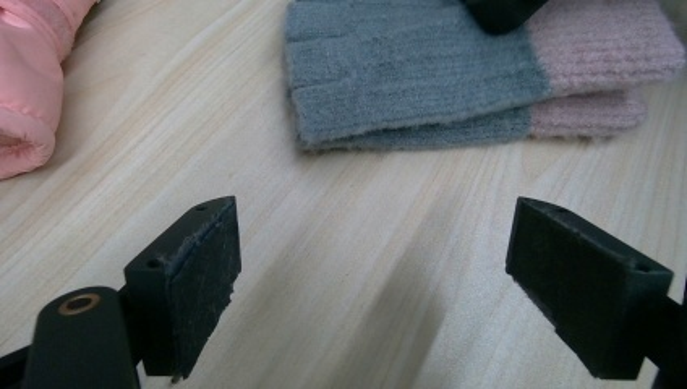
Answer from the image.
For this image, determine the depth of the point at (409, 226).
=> 133 mm
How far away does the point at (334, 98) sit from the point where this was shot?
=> 138 mm
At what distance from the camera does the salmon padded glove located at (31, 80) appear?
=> 113 mm
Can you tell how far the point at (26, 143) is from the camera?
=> 111 mm
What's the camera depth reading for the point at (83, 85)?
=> 146 mm
